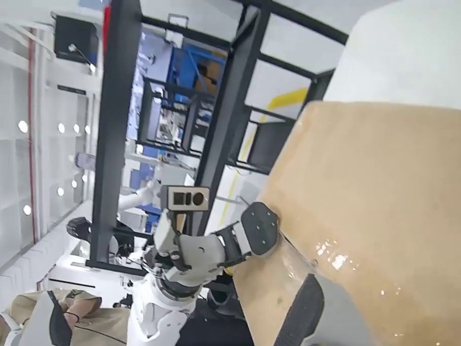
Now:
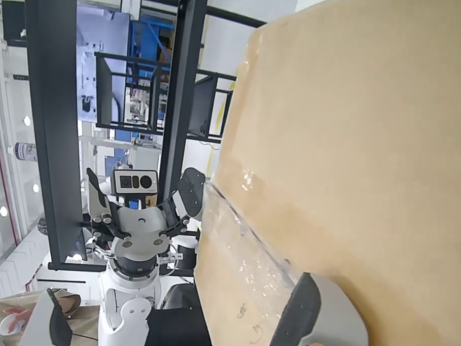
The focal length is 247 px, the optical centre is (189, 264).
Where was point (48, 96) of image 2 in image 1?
[111, 115]
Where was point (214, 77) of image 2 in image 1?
[249, 109]
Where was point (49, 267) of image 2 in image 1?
[86, 264]
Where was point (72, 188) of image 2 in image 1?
[113, 197]
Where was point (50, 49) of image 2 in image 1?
[118, 75]
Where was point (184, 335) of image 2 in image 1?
[200, 343]
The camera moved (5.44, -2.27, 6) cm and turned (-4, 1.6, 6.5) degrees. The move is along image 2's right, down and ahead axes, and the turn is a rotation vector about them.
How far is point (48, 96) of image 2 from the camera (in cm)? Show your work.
In image 1: (111, 115)
Lens distortion: too large to triangulate
Estimated depth ~ 53.7 cm
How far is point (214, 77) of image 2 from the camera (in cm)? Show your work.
In image 1: (249, 109)
Lens distortion: too large to triangulate
Estimated depth ~ 133.6 cm
